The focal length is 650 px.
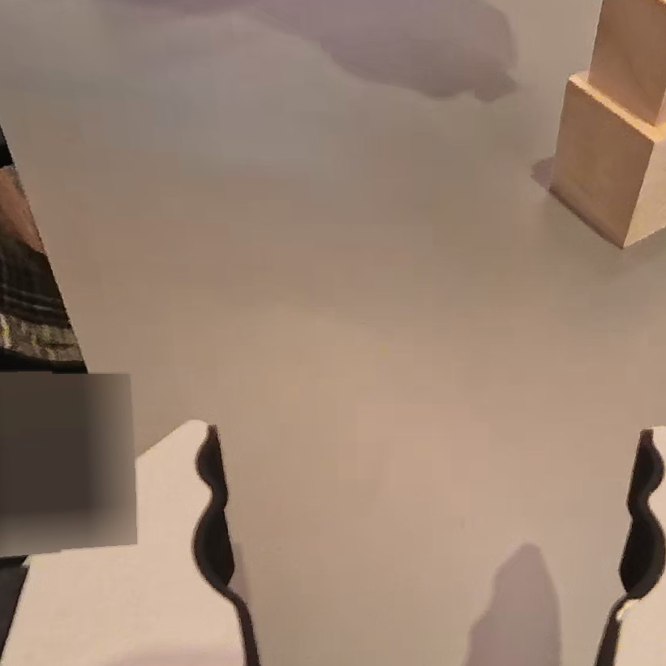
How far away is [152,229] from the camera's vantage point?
32.7 centimetres

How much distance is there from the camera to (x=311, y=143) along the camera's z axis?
35.6 centimetres

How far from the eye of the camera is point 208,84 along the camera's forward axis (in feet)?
1.312

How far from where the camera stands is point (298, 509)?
219 mm

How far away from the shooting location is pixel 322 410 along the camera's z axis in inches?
9.69
